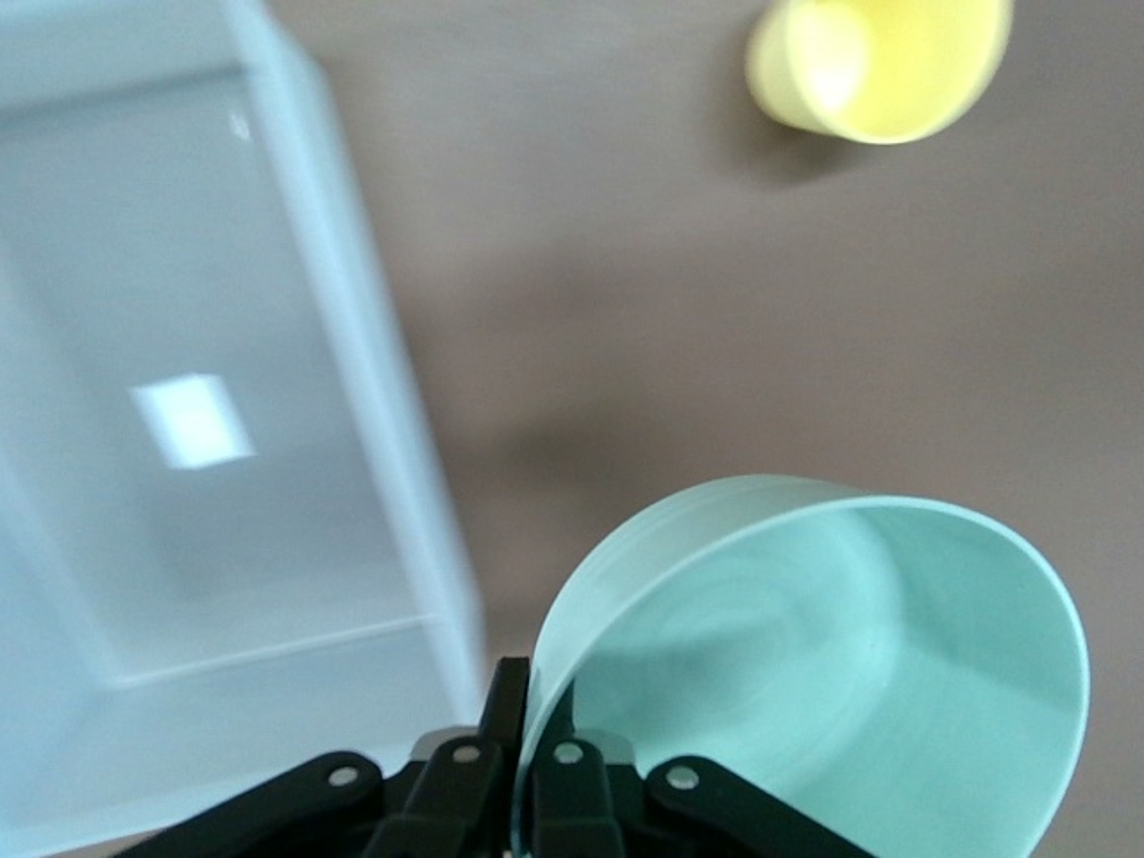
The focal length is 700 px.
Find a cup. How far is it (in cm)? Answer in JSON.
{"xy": [871, 653], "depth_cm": 18.8}
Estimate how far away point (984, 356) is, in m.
0.374
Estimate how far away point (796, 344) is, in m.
0.361
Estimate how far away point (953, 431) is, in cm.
38.9
